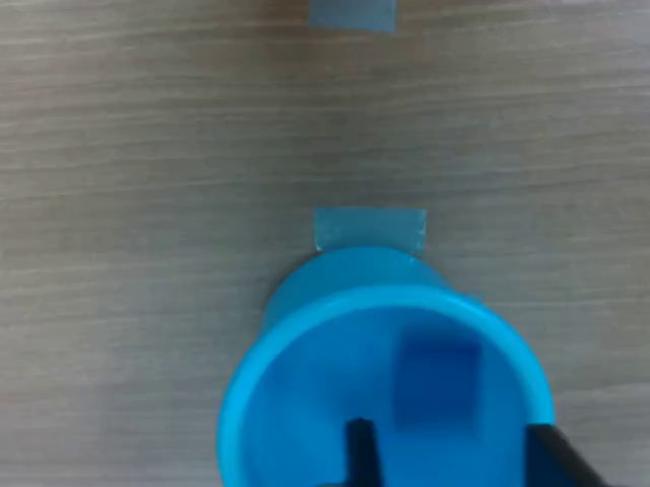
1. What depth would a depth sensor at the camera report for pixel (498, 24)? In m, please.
0.226 m
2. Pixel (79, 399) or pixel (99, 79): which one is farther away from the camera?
pixel (79, 399)
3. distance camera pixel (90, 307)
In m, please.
0.248 m
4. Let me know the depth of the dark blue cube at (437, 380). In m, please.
0.253 m
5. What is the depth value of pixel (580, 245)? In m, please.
0.250 m
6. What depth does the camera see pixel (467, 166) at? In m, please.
0.239 m
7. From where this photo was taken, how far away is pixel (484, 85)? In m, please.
0.231 m
